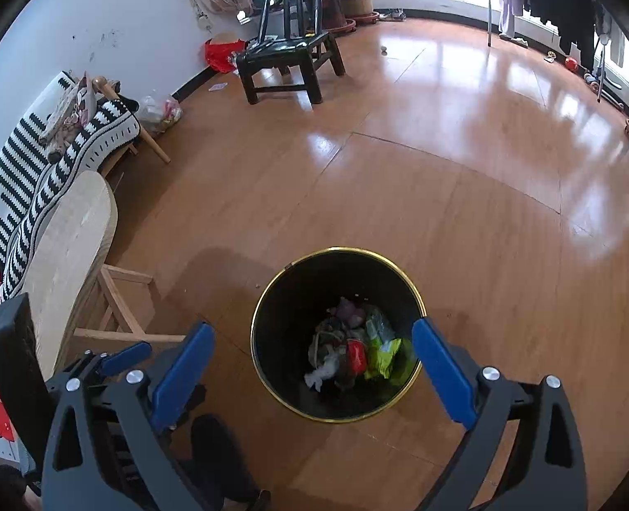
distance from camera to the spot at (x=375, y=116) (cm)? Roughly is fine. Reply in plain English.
The camera is separated from the spot at (x=375, y=116) by 87 cm.

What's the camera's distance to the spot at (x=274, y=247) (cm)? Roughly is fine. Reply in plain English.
From where the picture was taken, the spot at (x=274, y=247) is about 72 cm away.

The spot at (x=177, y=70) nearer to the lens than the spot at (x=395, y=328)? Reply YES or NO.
NO

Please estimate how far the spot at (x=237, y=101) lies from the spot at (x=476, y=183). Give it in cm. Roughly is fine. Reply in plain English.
In the real scene, the spot at (x=237, y=101) and the spot at (x=476, y=183) are separated by 129 cm, point to point.

